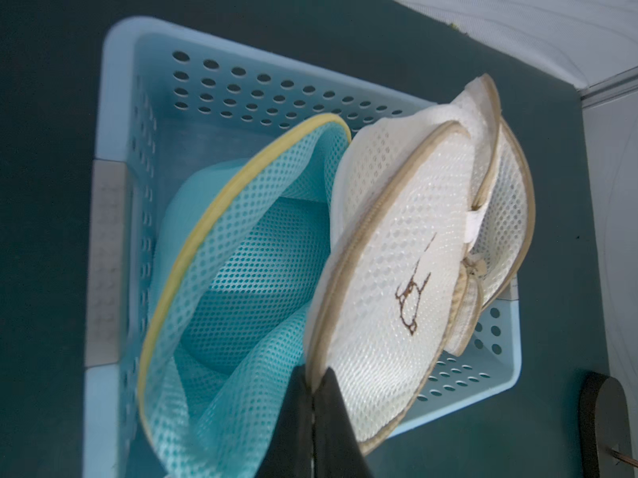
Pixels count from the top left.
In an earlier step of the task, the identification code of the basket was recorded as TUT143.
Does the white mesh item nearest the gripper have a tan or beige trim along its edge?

Yes, the white mesh item has a tan trim along its edge.

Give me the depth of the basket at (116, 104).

11.0 centimetres

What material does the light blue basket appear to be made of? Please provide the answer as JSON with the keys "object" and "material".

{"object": "light blue basket", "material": "plastic"}

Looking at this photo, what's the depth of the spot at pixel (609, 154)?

53.0 centimetres

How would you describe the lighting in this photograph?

Rather dim and soft

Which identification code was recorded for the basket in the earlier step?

The identification code recorded for the basket was TUT143.

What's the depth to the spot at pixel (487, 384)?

22.1 centimetres

